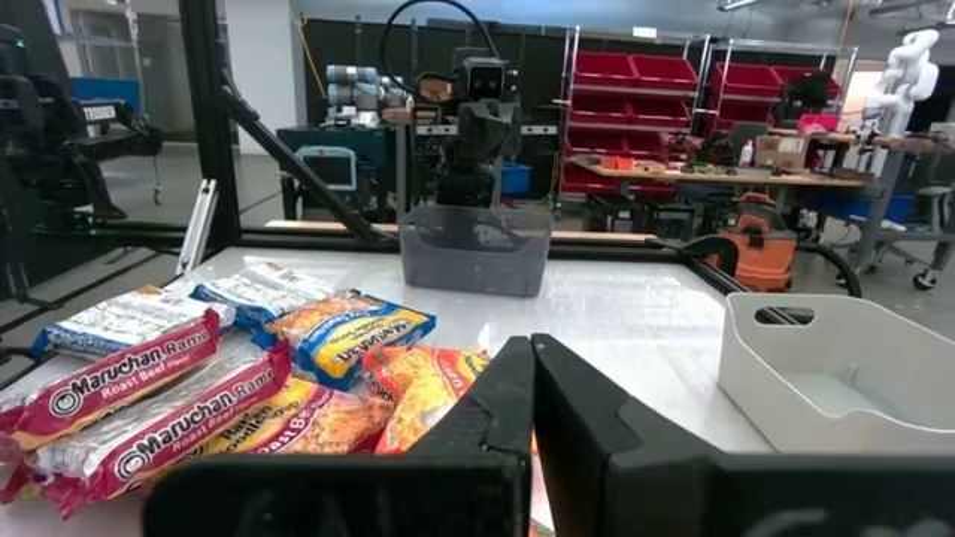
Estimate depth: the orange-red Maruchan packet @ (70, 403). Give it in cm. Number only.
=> 25.9
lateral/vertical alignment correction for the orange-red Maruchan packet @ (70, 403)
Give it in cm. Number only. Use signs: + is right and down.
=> (-23.3, +10.3)
